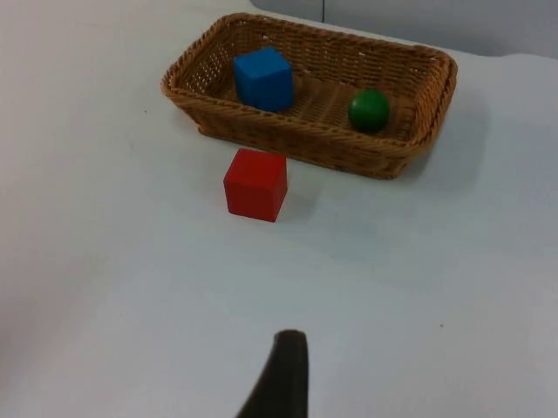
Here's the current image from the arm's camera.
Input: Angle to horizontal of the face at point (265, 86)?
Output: 88°
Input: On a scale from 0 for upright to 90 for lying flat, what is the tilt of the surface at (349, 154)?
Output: 21°
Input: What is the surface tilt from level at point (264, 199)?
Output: 88°
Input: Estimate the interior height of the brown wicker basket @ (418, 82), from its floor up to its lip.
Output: 52 millimetres
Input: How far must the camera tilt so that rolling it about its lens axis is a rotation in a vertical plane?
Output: 47°
